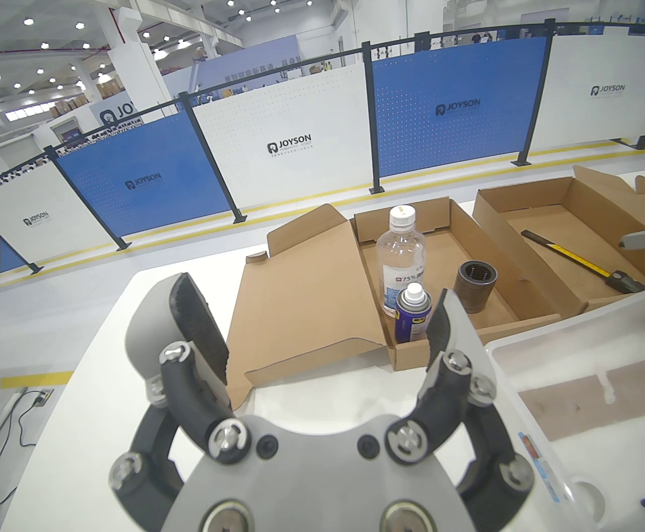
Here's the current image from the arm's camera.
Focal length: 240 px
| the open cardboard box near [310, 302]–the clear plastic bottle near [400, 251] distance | 17.4 centimeters. |
